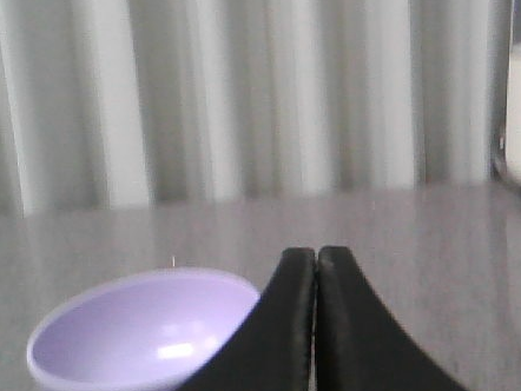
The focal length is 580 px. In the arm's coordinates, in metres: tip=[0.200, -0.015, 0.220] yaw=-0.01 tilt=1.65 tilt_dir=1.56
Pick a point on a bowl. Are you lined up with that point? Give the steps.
Bowl: pixel (114, 350)
Spot straight below the gripper: below the image
Error right in the image ≈ -0.140 m
Error up in the image ≈ 0.226 m
Image right, in the arm's axes = (cos(yaw), sin(yaw)) = (cos(-0.01), sin(-0.01)) = (1.000, -0.010)
Image up, in the arm's axes = (-sin(yaw), cos(yaw)) = (0.010, 1.000)
Move = error right · image right + error up · image up = -0.140 · (1.000, -0.010) + 0.226 · (0.010, 1.000) = (-0.138, 0.227) m
Goal = tip + move = (0.200, -0.015) + (-0.138, 0.227) = (0.062, 0.212) m
Length of the move = √((-0.138)² + 0.227²) = 0.266 m
Lined up (within 0.02 m)? 0.266 ≥ 0.02, so no
